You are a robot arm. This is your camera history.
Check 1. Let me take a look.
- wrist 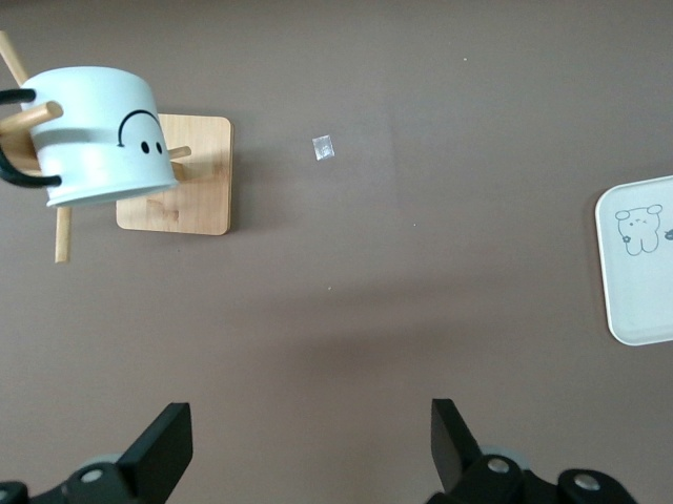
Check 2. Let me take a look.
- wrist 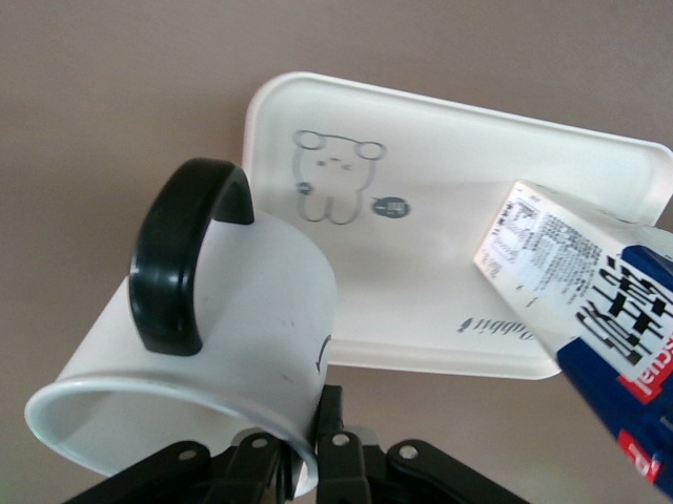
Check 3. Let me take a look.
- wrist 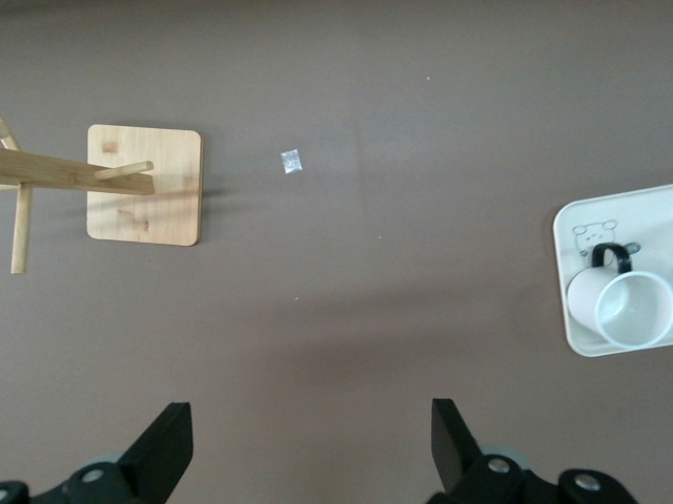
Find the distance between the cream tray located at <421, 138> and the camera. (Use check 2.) Roughly 27.2 cm from the viewpoint.
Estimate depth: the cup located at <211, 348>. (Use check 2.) 11.8 cm, roughly.
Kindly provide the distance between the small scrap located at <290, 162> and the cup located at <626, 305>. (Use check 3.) About 50.8 cm apart.
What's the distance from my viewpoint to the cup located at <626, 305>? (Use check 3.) The camera is 56.3 cm from the cup located at <626, 305>.
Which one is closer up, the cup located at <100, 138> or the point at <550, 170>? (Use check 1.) The closer one is the cup located at <100, 138>.
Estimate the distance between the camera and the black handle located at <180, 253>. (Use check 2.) About 9.8 cm.
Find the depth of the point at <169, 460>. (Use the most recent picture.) 13.1 cm from the camera.
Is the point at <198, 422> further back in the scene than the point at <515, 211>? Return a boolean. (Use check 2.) false
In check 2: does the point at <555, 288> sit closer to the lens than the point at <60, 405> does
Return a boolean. false
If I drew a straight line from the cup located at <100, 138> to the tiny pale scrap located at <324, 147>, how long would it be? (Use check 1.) I get 31.2 cm.
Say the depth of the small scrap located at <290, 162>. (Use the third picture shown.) I'd estimate 56.5 cm.
